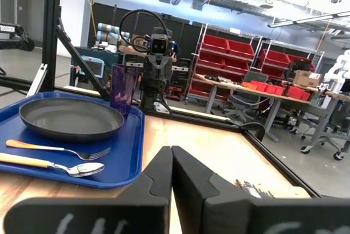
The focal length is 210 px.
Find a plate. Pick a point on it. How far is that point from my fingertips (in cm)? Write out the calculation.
Where the fingertips would meet: pixel (170, 154), depth ≈ 10.9 cm
Plate: pixel (70, 116), depth ≈ 57.0 cm
Forward = object depth − fingertip depth = 57.0 − 10.9 = 46.1 cm
Right of the fingertips ≈ -22.5 cm
Down from the fingertips ≈ -2.2 cm
Straight-line distance = √(forward² + right² + down²) = √(46.1² + (-22.5)² + (-2.2)²) = 51.3 cm
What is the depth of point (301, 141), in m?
3.590
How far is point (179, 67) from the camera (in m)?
0.600
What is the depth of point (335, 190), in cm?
223.5
